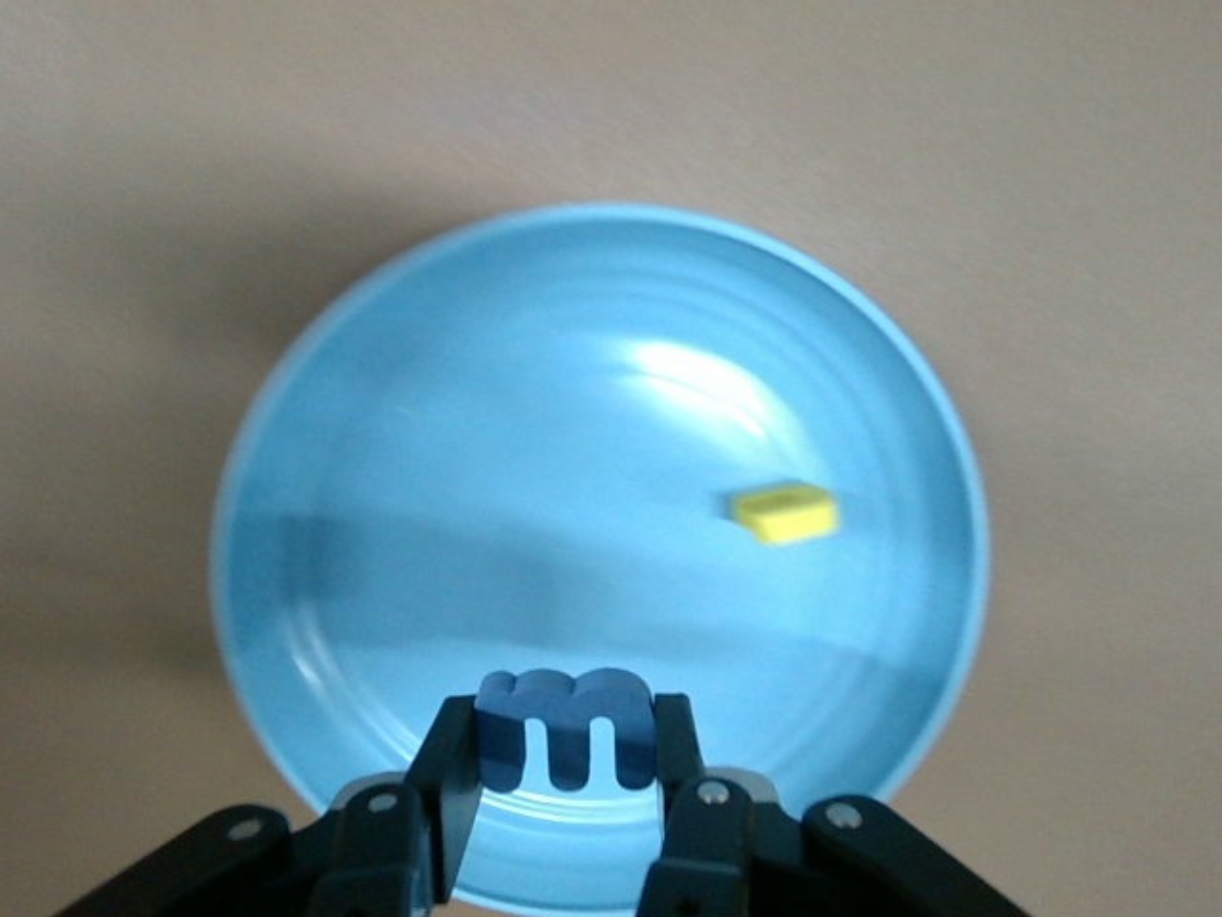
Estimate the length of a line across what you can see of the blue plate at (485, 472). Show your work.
True size ≈ 19.0 cm
Edges: (218, 503), (984, 512)
Size in pixels = √((984 - 218)² + (512 - 503)²) = 766 px
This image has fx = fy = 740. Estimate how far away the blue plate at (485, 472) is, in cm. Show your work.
Distance from the camera = focal length · true size / size in pixels = 740 · 19.0 / 766 = 18.4 cm
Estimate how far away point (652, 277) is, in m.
0.183
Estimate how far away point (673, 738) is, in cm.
13.7
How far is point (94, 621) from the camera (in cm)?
20.8
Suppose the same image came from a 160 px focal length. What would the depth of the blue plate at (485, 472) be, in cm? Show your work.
Distance from the camera = focal length · true size / size in pixels = 160 · 19.0 / 766 = 4.0 cm
